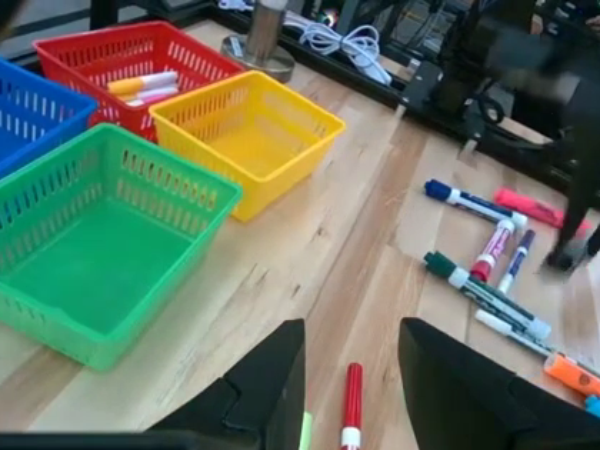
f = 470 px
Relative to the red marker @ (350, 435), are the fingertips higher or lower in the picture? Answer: higher
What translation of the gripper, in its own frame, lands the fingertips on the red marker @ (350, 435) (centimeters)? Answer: right 1.1 cm, then down 13.4 cm, then forward 12.6 cm
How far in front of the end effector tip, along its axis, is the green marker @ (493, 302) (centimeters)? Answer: roughly 26.7 cm
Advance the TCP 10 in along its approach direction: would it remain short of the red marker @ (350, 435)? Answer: no
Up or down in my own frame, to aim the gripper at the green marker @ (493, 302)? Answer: down
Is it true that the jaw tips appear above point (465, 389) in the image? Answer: yes
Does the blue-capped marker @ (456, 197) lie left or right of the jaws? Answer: right
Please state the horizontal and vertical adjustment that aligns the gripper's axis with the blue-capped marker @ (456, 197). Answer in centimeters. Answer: right 14.4 cm, then down 5.2 cm
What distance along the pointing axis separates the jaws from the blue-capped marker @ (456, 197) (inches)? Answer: roughly 16.0 in
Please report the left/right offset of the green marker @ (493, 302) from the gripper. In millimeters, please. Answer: right 143 mm
